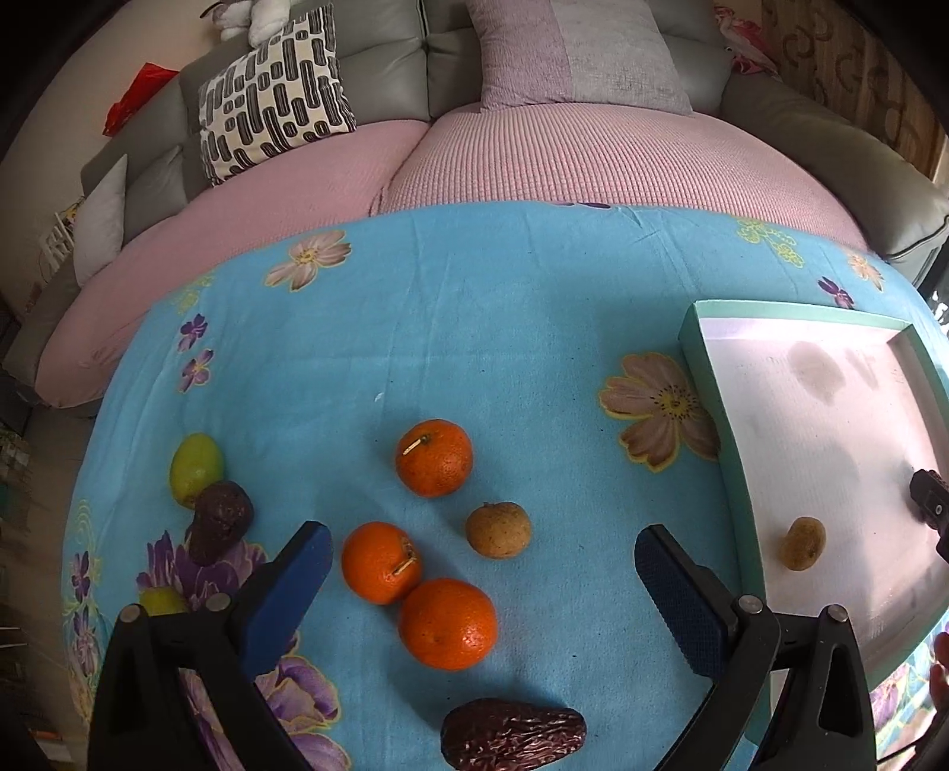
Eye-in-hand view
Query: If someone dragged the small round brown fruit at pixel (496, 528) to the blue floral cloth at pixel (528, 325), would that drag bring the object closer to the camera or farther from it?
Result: farther
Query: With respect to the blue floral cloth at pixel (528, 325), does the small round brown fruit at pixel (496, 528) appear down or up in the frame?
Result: down
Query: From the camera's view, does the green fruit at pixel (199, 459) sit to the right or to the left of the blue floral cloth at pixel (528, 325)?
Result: left
